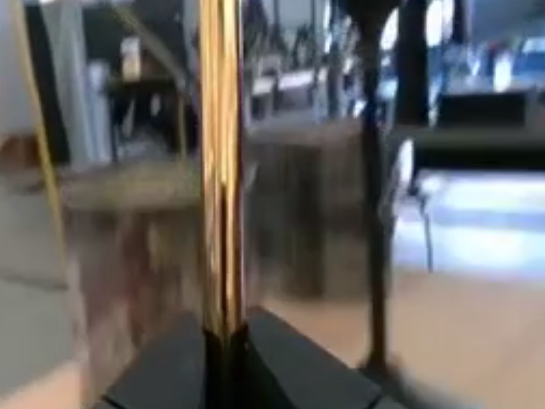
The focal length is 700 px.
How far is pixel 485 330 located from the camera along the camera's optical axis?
338 millimetres

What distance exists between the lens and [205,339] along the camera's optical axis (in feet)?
0.309

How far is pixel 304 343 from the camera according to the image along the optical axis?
92 mm

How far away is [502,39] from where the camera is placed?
0.987 meters

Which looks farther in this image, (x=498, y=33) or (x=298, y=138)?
(x=498, y=33)

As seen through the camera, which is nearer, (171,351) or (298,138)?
(171,351)

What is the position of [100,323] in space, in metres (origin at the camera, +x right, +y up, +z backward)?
(-0.061, -0.042, -0.239)

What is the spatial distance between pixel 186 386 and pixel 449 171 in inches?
37.55

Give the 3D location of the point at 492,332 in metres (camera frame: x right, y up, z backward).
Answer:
(0.096, -0.058, -0.335)

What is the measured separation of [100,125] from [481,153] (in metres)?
3.951

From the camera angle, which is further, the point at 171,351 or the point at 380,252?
the point at 380,252

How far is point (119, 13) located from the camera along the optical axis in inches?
180.82

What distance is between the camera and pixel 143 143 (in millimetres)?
4744

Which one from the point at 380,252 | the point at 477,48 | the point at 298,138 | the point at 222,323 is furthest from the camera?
the point at 477,48

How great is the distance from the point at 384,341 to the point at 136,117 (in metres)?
4.603

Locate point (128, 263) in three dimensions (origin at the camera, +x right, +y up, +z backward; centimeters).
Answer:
(-4.9, -2.0, -22.9)

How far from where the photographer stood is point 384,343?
0.776 feet

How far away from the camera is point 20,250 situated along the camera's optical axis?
3.995m

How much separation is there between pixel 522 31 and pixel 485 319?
800mm

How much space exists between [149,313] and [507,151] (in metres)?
0.798

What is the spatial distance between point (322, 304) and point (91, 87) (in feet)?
14.535

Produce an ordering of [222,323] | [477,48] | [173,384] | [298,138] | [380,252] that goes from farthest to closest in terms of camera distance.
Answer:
[477,48], [298,138], [380,252], [222,323], [173,384]

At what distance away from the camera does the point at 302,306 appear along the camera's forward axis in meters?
0.368
